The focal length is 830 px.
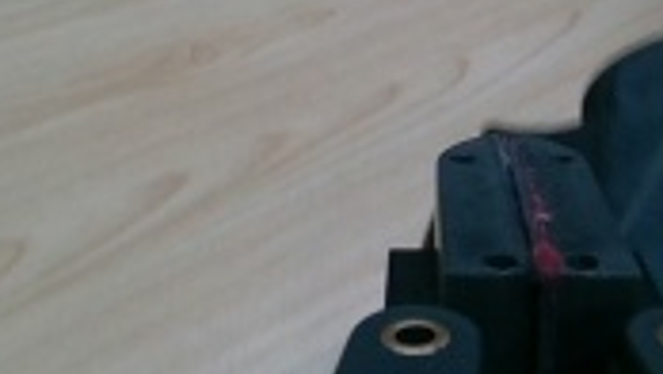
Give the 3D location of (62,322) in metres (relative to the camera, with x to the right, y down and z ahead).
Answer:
(-0.068, 0.034, 0.220)

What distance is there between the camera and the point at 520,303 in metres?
0.078

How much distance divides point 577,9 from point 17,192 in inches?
8.95

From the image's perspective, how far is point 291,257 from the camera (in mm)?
236

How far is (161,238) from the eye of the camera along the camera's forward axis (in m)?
0.242

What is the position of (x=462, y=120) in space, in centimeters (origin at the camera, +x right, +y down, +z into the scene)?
(4.6, -2.3, 28.3)

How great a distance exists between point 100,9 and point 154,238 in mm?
132

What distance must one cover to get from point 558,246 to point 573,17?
10.85 inches

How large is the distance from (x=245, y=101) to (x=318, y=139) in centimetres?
3.3

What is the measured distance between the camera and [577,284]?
0.249 feet

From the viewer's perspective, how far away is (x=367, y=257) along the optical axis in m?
0.235

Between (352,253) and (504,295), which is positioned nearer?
(504,295)

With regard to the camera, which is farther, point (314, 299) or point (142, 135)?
point (142, 135)

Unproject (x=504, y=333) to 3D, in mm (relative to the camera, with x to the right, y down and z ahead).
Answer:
(17, 14, 79)

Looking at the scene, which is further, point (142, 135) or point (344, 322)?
point (142, 135)

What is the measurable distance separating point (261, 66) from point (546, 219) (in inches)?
9.02

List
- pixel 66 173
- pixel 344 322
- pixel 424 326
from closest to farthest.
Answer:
1. pixel 424 326
2. pixel 344 322
3. pixel 66 173

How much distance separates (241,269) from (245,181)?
0.036 meters

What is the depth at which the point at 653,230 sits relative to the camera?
0.109 metres

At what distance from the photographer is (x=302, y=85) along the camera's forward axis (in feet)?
0.976

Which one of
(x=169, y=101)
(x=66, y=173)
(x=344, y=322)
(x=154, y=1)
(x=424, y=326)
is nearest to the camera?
(x=424, y=326)

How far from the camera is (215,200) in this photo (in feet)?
0.830

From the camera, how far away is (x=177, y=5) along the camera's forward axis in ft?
1.104
